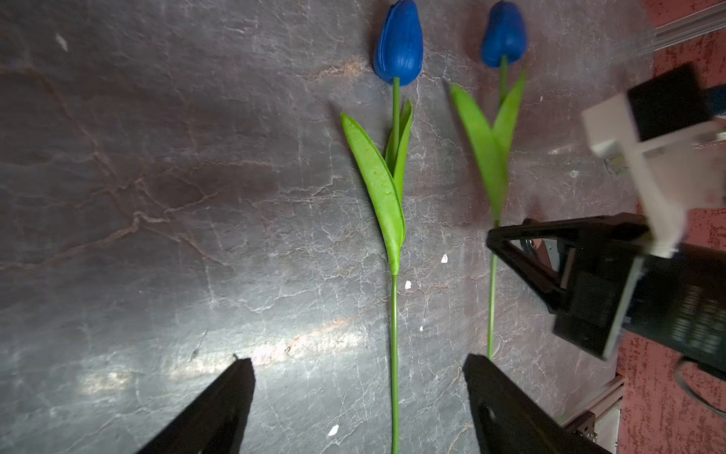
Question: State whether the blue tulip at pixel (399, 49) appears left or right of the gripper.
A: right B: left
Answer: A

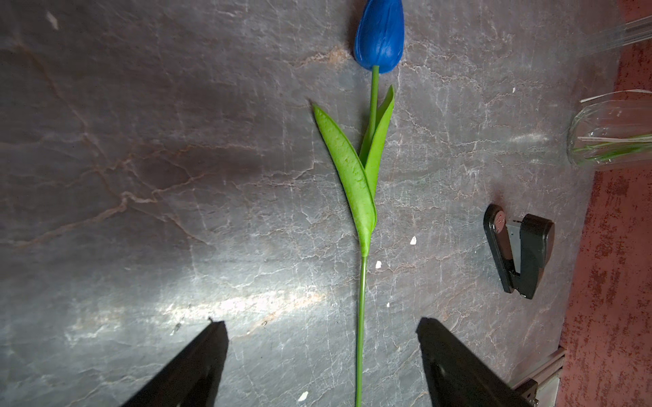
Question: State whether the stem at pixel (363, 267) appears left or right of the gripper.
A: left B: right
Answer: B

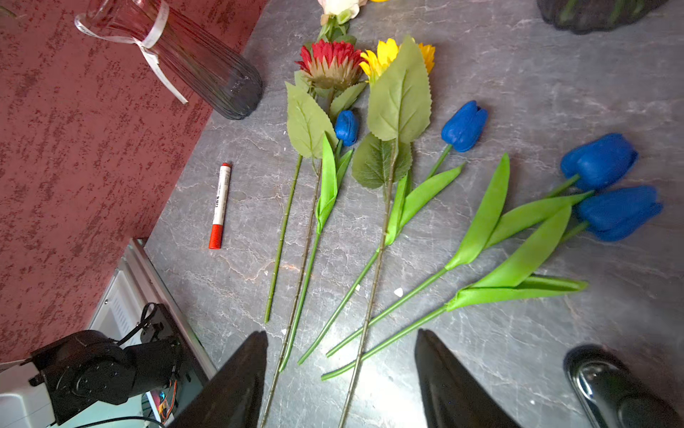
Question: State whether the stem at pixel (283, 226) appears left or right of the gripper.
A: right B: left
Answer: B

